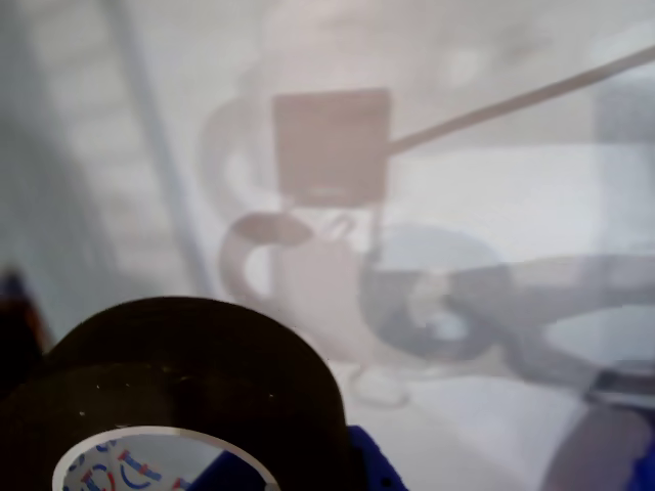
Less than 360 mm from the camera: is that where point (182,177) is?
yes
Depth of point (435,155) from the viewer?
149 mm
What's the camera depth reading for point (361,218)?
180 mm
How far off is point (386,338) from whoever took this picture?
216 mm
If you measured straight from point (550,214) to point (361,218) with a ruler, what would you get?
107 mm
What is the depth value of point (550,214)?
140 mm
